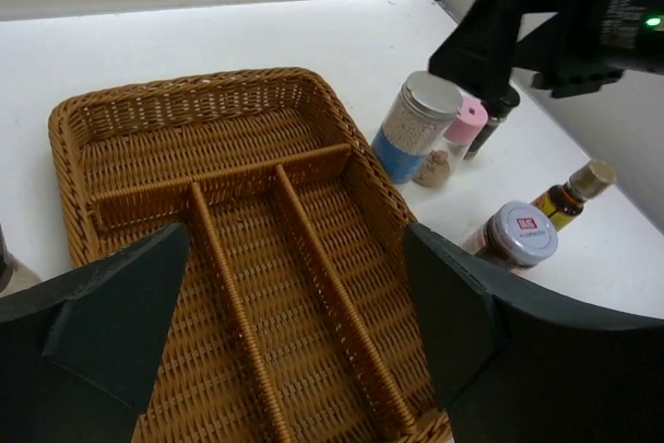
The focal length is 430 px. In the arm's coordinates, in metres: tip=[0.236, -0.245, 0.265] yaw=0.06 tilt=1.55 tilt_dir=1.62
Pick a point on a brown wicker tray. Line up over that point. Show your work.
Brown wicker tray: at (294, 344)
Where the gripper would land: (225, 394)
Error right in the picture ≈ 0.055 m
Error up in the picture ≈ 0.043 m
Picture right, in the arm's axes = (cos(yaw), sin(yaw)) = (cos(0.06), sin(0.06)) = (0.998, 0.060)
Picture up, in the arm's axes = (-sin(yaw), cos(yaw)) = (-0.060, 0.998)
Move = error right · picture right + error up · picture up = 0.055 · (0.998, 0.060) + 0.043 · (-0.060, 0.998) = (0.052, 0.046) m
Goal = tip + move = (0.236, -0.245) + (0.052, 0.046) = (0.288, -0.199) m
Distance to move = √(0.052² + 0.046²) = 0.069 m
Lined up before the move (within 0.02 m)? 0.069 ≥ 0.02, so no
